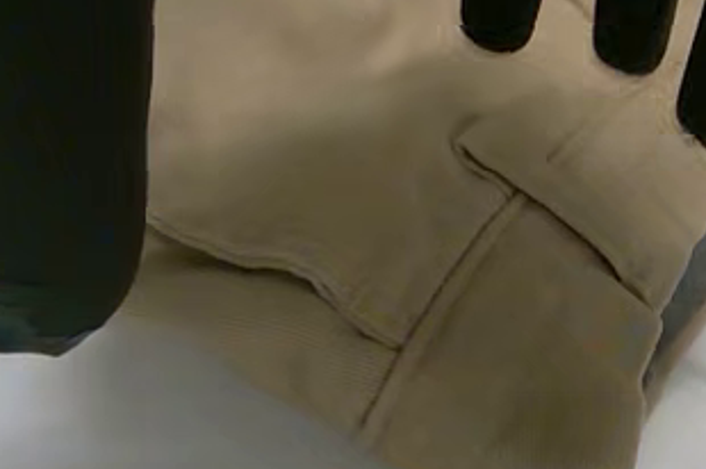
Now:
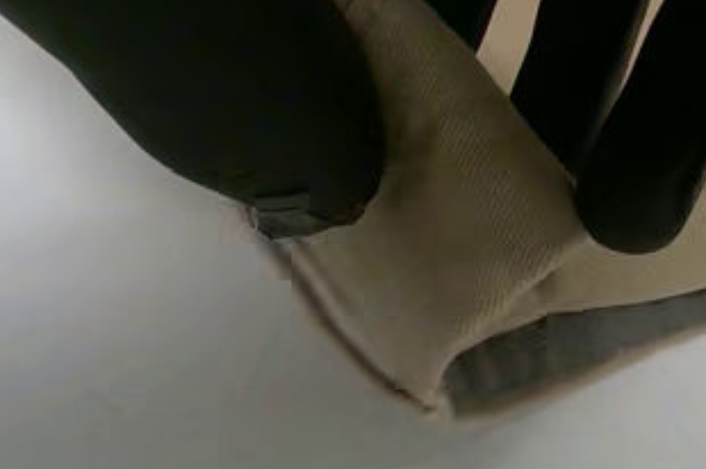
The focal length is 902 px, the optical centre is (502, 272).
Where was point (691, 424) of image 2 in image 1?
out of view
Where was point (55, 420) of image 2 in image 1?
out of view
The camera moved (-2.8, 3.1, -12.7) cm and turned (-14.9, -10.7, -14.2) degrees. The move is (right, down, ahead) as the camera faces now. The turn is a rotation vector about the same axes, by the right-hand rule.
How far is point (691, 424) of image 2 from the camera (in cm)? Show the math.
Same point in image 1: out of view, so can't triangulate
Depth: about 26.1 cm
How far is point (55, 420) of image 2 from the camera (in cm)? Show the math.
Same point in image 1: out of view, so can't triangulate
Depth: about 18.8 cm
